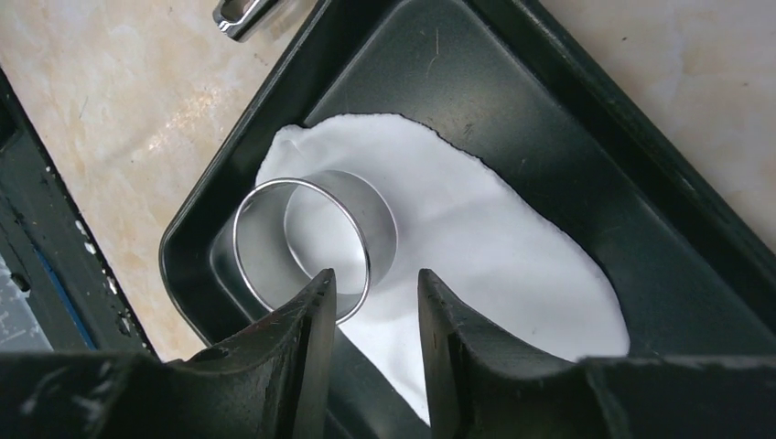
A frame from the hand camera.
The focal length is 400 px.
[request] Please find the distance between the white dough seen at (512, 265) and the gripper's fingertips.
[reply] roughly 6.2 centimetres
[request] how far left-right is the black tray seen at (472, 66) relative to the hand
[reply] 3.8 centimetres to the right
